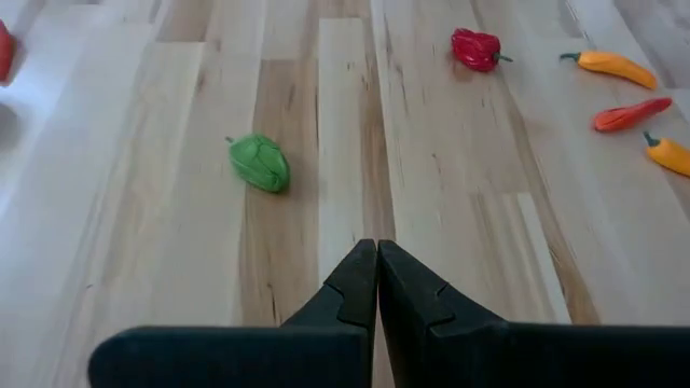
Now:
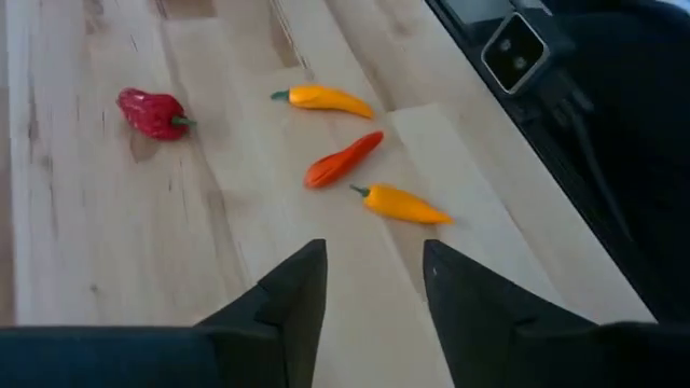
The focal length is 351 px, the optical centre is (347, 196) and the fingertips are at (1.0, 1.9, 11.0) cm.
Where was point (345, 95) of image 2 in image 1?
[633, 64]
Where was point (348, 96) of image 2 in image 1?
[636, 65]
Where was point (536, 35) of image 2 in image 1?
out of view
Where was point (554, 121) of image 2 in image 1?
out of view
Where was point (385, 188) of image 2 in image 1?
[674, 143]
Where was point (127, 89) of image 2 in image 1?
[461, 28]
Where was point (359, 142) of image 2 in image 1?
[648, 103]
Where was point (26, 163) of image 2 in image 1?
[386, 67]
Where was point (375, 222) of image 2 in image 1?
[655, 170]
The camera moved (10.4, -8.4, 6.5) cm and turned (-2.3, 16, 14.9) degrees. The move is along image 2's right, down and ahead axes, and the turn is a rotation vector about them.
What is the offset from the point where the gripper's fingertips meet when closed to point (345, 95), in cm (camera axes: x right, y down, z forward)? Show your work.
Match in image 1: (633, 64)
Lens distortion: small
Without the rotation = (633, 64) rotated by (2.3, -16, -14.9) degrees = (465, 20)
Disparity in x = 465 - 345 = 120 px
Pixels from centre = 465 - 347 = 118 px
Depth = (focal length × move right - pixels from centre × move ahead) / disparity = (351 × 10.4 - 118 × 6.5) / 120 = (3650.4 - 767) / 120 = 2883.4 / 120 = 24.0 cm
Right of the camera = (x - centre x) × depth / focal length = (345 - 347) × 24.0 / 351 = -0.1 cm
Down from the camera = (y - centre y) × depth / focal length = (95 - 196) × 24.0 / 351 = -6.9 cm
Offset = (right, down, depth) - fingertips = (-0.1, -6.9, 24.0) - (1.0, 1.9, 11.0) = (-1.1, -8.8, 13.0) cm
Between the fingers? no
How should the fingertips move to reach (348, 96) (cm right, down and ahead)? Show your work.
Match in image 1: (636, 65)
Lens distortion: small
Without the rotation = (636, 65) rotated by (2.3, -16, -14.9) degrees = (467, 20)
Disparity in x = 467 - 348 = 119 px
Pixels from centre = 467 - 347 = 120 px
Depth = (focal length × move right - pixels from centre × move ahead) / disparity = (351 × 10.4 - 120 × 6.5) / 119 = (3650.4 - 780) / 119 = 2870.4 / 119 = 24.1 cm
Right of the camera = (x - centre x) × depth / focal length = (348 - 347) × 24.1 / 351 = 0.1 cm
Down from the camera = (y - centre y) × depth / focal length = (96 - 196) × 24.1 / 351 = -6.9 cm
Offset = (right, down, depth) - fingertips = (0.1, -6.9, 24.1) - (1.0, 1.9, 11.0) = (-0.9, -8.8, 13.1) cm
Between the fingers? no
